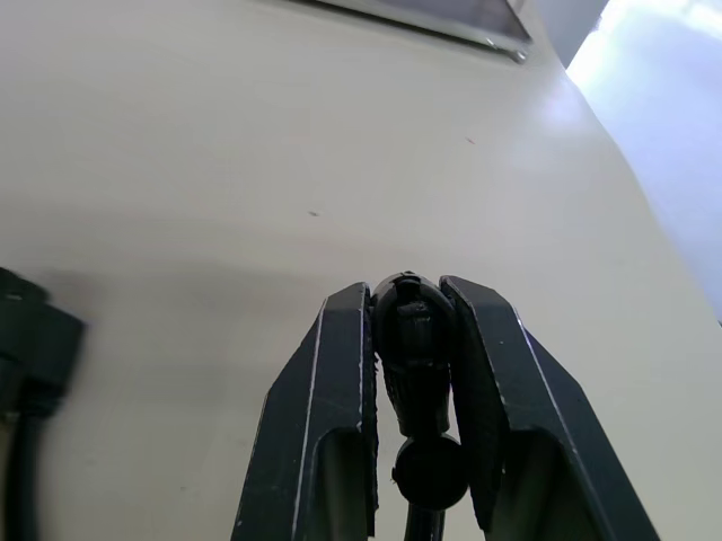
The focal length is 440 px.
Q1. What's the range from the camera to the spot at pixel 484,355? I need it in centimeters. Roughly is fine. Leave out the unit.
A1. 7

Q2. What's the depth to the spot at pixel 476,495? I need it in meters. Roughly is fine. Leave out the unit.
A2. 0.07

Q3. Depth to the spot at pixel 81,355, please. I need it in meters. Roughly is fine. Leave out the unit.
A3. 0.16

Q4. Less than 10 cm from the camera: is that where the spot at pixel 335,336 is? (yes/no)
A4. yes

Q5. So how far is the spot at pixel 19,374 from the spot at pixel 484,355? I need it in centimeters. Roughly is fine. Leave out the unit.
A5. 14

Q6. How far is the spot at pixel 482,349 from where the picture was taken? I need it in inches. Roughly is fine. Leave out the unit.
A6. 3

